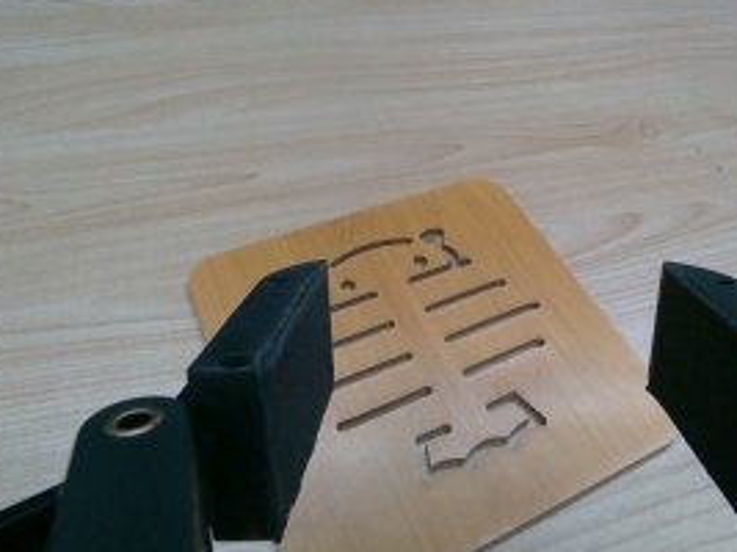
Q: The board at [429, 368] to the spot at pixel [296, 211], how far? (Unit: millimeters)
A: 93 millimeters.
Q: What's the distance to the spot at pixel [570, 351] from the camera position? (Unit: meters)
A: 0.216 meters.
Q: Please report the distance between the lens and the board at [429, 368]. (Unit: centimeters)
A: 21.3 centimeters.
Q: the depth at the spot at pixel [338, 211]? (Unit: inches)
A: 10.2 inches.
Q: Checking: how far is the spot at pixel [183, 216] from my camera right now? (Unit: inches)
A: 10.1 inches.
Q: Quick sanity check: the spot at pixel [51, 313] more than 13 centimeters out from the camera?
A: Yes.
